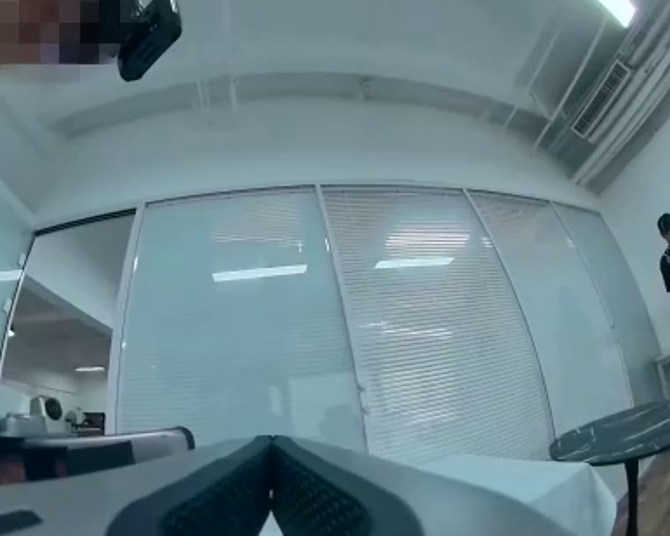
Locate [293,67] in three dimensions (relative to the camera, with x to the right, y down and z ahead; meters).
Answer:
(-0.245, -1.559, 1.814)

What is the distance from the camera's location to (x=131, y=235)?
4.013ft

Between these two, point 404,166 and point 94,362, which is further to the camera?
point 94,362

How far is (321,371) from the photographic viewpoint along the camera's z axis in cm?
107.5

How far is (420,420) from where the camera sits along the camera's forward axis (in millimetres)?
1050

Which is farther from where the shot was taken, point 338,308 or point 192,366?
point 338,308

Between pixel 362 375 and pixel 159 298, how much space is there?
3.379 feet

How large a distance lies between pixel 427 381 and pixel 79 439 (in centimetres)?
128.6

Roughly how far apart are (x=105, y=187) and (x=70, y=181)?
1.343ft

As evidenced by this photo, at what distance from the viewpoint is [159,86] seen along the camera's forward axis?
1559mm

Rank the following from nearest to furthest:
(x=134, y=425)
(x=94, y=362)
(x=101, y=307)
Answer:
(x=134, y=425) → (x=101, y=307) → (x=94, y=362)

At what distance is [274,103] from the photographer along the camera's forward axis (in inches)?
84.20

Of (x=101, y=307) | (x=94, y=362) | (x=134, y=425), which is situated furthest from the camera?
(x=94, y=362)

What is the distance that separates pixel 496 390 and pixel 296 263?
1206 mm

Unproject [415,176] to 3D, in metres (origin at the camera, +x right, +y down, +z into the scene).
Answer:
(0.569, -0.640, 1.867)

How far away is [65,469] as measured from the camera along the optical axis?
6.2 centimetres

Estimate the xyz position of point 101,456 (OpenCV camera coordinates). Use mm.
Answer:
(-114, 94, 78)

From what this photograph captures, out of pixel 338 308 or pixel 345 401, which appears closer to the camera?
pixel 345 401

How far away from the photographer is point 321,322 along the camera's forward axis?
1.19 meters

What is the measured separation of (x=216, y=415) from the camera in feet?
2.89

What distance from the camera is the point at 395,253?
150.3 cm

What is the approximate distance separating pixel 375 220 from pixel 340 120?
1072 millimetres

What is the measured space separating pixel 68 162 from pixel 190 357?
2.08m
